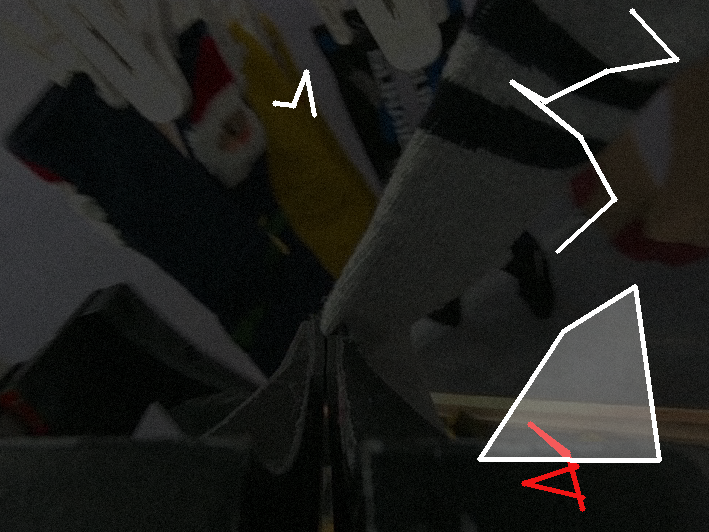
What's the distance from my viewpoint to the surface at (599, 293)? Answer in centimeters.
67.6 cm
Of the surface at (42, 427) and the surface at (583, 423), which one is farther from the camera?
the surface at (583, 423)
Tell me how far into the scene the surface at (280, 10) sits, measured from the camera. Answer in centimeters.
55.6 cm
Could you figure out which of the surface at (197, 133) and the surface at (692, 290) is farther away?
the surface at (692, 290)
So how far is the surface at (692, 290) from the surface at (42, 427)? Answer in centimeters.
64.9 cm
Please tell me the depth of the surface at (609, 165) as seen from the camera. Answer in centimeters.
49.0 cm
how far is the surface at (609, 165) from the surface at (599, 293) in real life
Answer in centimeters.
23.1 cm
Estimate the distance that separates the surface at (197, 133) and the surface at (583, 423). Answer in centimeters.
43.4 cm
